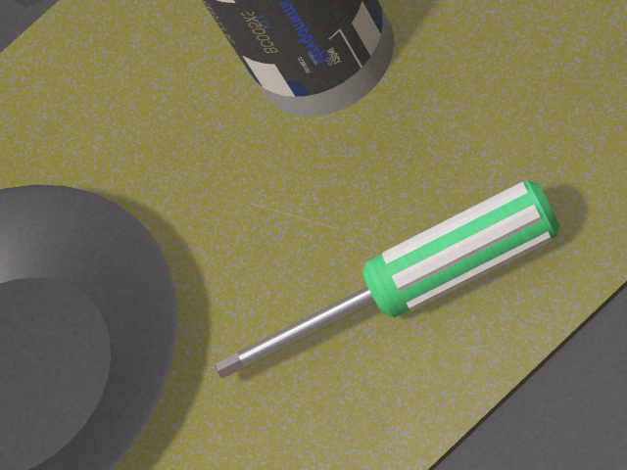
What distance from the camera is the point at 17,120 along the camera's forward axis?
975 millimetres

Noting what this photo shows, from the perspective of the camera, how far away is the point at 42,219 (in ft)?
3.029

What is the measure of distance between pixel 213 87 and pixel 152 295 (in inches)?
4.27

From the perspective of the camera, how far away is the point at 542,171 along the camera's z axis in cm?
86.8

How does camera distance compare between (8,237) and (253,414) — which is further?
(8,237)

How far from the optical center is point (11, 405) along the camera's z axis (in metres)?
0.894

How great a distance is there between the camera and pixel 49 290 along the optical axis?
91.7 cm

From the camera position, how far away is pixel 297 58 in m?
0.886

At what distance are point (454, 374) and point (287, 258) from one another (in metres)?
0.092

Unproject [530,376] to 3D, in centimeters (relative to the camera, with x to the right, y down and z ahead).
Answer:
(7.9, 5.2, 82.7)

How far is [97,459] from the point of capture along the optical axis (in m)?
0.853

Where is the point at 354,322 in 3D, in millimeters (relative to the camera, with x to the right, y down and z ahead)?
(15, 33, 863)

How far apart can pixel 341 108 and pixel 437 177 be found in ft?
0.187

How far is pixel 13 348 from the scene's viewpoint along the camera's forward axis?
90.8cm

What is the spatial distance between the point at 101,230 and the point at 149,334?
0.056 metres

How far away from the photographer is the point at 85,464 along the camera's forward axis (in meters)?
0.856

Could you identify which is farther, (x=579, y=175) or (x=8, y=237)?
(x=8, y=237)

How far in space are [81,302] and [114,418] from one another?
0.064 m

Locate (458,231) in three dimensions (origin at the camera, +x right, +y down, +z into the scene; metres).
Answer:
(0.053, -0.001, 0.838)
